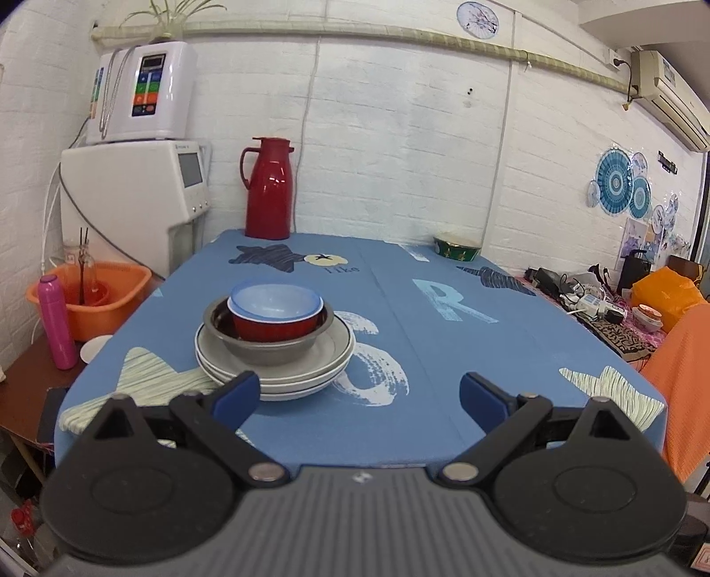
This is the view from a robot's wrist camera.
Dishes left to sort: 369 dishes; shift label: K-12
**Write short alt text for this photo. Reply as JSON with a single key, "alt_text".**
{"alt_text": "Stacked bowls and plates on a cloth-covered table in a room with white brick walls"}

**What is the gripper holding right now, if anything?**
Nothing

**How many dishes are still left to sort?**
369 dishes

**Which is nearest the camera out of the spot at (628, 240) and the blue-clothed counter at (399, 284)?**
blue-clothed counter at (399, 284)

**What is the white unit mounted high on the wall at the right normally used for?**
Cooling the room's air

